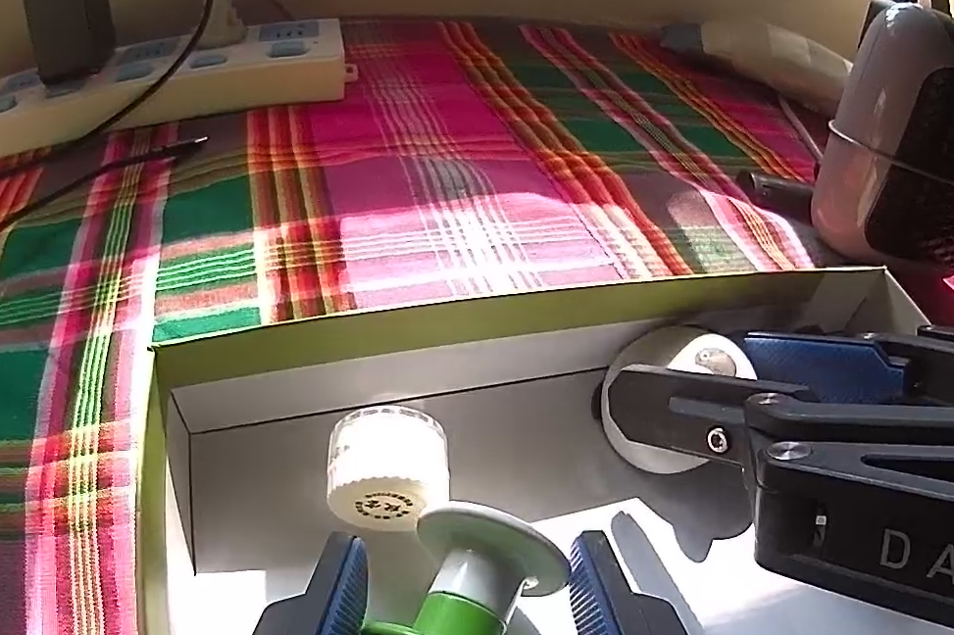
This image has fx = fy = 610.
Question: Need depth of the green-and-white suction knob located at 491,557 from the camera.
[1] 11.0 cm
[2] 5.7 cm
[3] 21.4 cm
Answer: 1

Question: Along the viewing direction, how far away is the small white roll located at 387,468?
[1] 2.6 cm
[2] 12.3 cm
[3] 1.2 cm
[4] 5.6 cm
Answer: 2

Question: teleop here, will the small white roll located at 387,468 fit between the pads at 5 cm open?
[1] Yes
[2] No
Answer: 1

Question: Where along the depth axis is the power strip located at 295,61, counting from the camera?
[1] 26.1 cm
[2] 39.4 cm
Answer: 1

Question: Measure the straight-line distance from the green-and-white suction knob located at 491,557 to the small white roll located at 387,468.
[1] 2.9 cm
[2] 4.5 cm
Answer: 1

